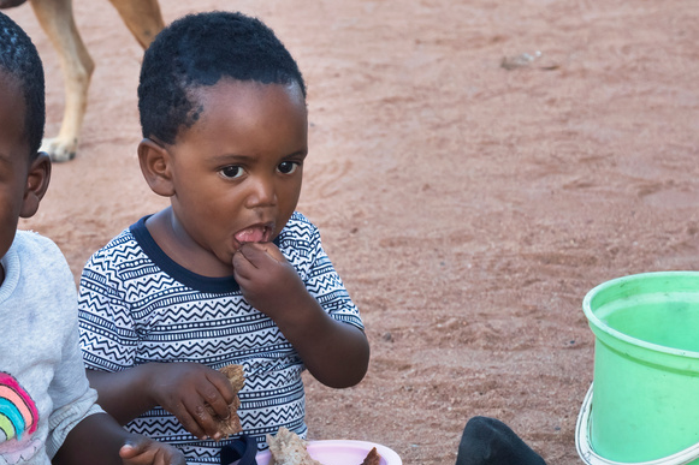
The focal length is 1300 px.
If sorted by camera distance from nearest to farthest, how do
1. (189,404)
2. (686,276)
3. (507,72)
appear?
(189,404) → (686,276) → (507,72)

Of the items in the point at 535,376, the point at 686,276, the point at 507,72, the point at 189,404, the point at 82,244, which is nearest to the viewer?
the point at 189,404

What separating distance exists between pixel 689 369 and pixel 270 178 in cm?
87

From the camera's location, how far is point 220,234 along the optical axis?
8.11 feet

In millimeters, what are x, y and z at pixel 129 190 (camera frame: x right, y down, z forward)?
(-824, -157, 4837)

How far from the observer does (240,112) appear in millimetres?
2403

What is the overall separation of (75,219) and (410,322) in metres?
1.43

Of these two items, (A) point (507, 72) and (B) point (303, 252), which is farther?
(A) point (507, 72)

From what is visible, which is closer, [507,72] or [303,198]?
[303,198]

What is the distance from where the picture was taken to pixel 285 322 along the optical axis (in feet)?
8.10

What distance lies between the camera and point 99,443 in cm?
227

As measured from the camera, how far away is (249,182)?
2.44 m

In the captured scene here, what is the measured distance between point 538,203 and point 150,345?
93.5 inches

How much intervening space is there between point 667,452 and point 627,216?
2015 millimetres

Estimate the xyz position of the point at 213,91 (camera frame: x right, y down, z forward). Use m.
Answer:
(-0.25, -0.26, 2.42)

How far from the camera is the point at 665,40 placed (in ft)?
21.5

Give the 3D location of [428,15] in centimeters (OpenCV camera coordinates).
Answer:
(42, -116, 702)

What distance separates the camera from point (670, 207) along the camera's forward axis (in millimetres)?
4605

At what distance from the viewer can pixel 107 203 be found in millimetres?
4714

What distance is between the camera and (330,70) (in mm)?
6086

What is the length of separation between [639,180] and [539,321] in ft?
4.03

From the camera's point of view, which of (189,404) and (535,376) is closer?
(189,404)

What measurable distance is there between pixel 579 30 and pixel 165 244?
4521mm
